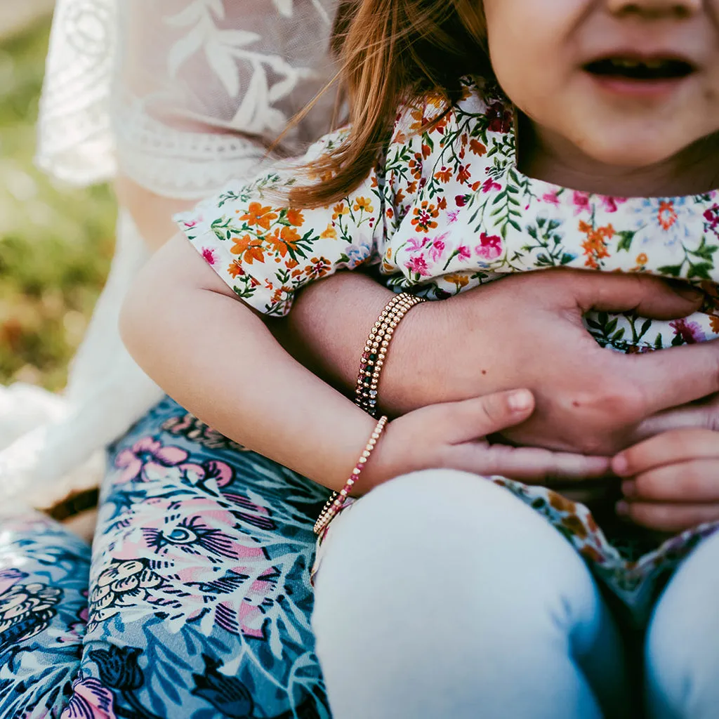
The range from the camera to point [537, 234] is four hundred forty-nine millimetres.
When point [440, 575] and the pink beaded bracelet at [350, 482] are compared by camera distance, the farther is the pink beaded bracelet at [350, 482].
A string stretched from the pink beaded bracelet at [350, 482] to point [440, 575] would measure eighty-five millimetres.
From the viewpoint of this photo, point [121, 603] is four hundred forty-eight millimetres away.
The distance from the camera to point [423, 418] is four hundred forty-eight millimetres.
